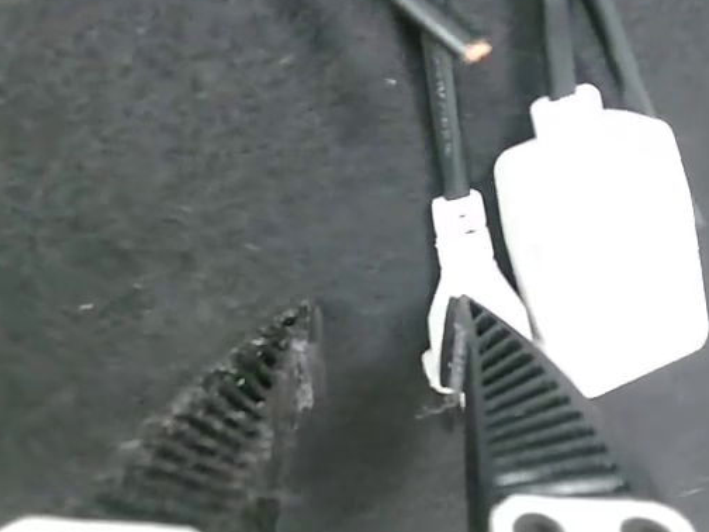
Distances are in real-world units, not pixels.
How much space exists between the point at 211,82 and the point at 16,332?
0.055 metres

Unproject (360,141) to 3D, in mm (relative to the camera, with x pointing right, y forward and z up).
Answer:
(1, 111, 22)

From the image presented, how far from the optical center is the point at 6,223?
0.350ft

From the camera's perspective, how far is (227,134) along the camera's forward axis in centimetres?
10.7

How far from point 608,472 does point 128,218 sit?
8.4 centimetres

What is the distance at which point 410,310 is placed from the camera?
0.126 meters

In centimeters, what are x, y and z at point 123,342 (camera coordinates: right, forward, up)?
(-4.2, 11.9, -1.4)

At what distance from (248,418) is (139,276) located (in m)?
0.034

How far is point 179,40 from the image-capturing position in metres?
0.100

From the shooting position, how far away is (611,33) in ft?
0.351

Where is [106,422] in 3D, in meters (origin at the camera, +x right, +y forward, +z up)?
(-0.047, 0.124, -0.030)

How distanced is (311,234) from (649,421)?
9.8 cm

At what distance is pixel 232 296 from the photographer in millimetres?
119

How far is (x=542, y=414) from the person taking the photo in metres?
0.094

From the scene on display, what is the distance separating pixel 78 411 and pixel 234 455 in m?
0.045

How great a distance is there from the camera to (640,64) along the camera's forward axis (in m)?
0.114

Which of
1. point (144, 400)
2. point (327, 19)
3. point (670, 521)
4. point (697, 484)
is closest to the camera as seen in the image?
point (670, 521)

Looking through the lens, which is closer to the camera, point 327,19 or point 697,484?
point 327,19

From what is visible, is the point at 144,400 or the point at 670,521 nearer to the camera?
the point at 670,521

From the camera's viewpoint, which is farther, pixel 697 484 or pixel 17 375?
pixel 697 484

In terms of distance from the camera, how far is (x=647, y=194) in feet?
0.353

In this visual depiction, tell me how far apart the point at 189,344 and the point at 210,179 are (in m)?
0.032

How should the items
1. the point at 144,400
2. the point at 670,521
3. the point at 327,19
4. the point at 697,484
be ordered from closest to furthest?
the point at 670,521
the point at 327,19
the point at 144,400
the point at 697,484
